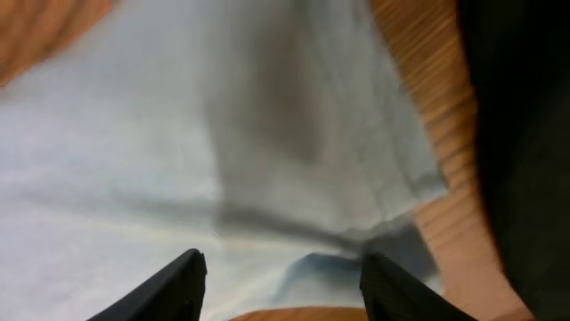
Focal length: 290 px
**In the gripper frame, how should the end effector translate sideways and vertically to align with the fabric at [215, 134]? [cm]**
3.2 centimetres left and 2.5 centimetres up

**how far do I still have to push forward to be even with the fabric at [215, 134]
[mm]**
58 millimetres

